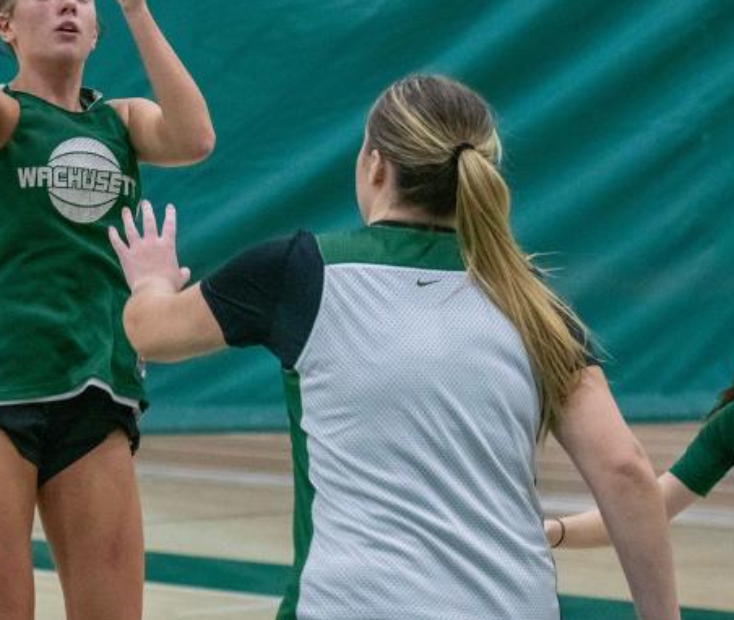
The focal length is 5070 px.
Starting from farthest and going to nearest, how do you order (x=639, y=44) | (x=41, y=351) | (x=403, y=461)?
(x=639, y=44), (x=41, y=351), (x=403, y=461)

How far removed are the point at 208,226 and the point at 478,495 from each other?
56.3 ft

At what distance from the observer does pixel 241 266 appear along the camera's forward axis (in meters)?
5.68

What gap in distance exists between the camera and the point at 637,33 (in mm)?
20795

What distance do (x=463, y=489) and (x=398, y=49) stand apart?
1632cm

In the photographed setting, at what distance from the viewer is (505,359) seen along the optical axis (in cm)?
566

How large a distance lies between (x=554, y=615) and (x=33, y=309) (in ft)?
7.12

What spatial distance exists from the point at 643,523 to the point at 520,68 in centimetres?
1565

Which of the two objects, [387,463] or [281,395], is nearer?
[387,463]

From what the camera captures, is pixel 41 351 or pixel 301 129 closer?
pixel 41 351

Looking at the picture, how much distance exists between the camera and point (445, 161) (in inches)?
227

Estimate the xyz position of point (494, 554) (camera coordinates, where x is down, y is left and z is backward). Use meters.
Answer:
(0.27, -0.14, -5.62)

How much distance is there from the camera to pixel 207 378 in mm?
22923

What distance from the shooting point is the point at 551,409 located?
18.8ft

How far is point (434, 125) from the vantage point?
580cm

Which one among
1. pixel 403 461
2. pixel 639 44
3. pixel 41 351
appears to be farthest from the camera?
pixel 639 44

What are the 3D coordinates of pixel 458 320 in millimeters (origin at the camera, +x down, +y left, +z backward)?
(12, -102, -5654)

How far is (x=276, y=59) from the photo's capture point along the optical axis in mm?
22464

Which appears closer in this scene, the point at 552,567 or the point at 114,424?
the point at 552,567

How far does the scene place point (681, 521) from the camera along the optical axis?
20.3m

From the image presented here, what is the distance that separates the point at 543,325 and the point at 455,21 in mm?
15940

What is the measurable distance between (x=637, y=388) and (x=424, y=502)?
49.9ft

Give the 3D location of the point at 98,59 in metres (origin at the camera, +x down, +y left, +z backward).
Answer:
(-1.16, 1.24, -23.43)
